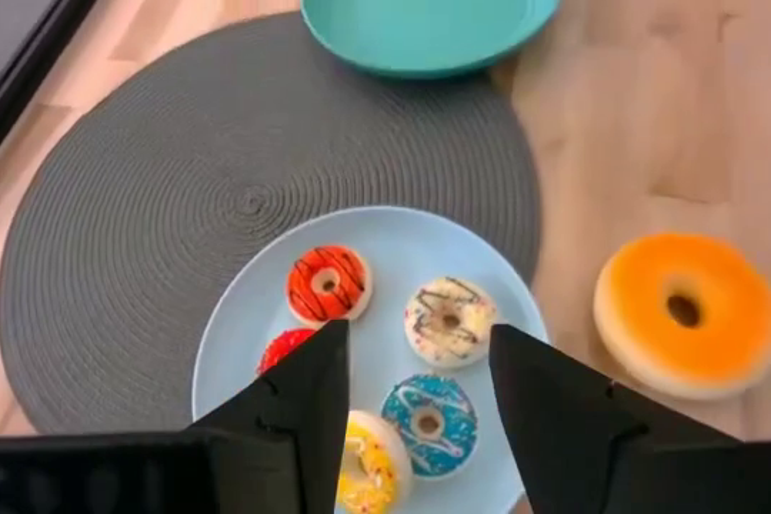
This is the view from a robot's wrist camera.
Query: How far laterally do the gripper fingers have to travel to be aligned with the tiny red donut at (327, 286) (mm)? Tell me briefly.
Result: 42 millimeters to the left, approximately.
Query: Give the along-axis distance from the fingertip plane to the tiny red donut at (327, 286). Use mm. Tell me briefly.
Result: About 142 millimeters, forward only.
